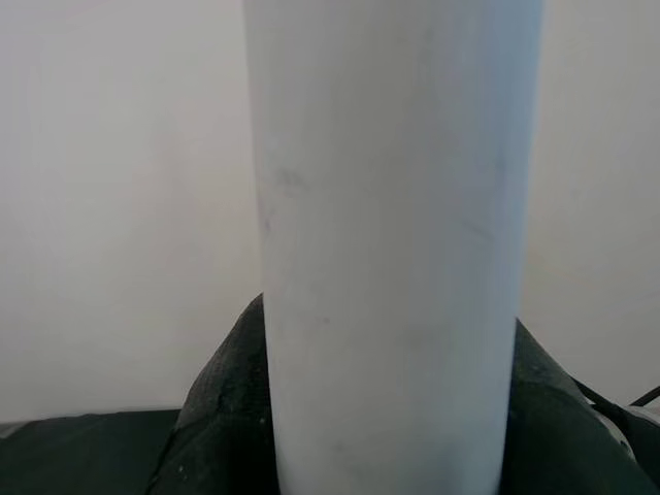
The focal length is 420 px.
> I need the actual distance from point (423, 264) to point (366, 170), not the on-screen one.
1.7cm.
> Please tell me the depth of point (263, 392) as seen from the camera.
6.6cm.
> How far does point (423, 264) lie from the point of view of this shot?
6.5cm.
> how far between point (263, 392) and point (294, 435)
0.8cm.
